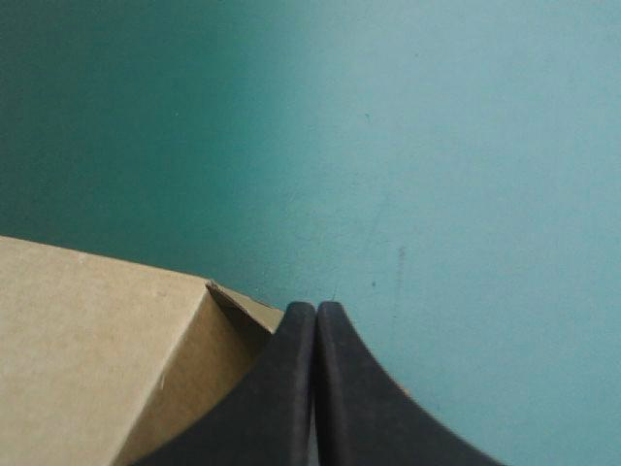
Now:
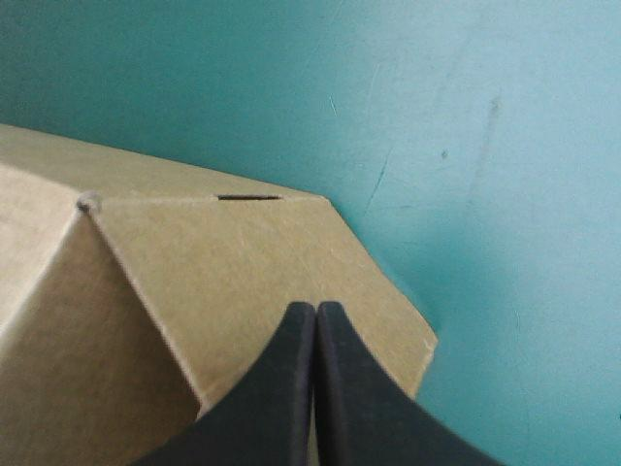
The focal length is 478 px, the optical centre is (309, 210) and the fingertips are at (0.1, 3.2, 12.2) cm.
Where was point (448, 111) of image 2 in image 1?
[373, 256]
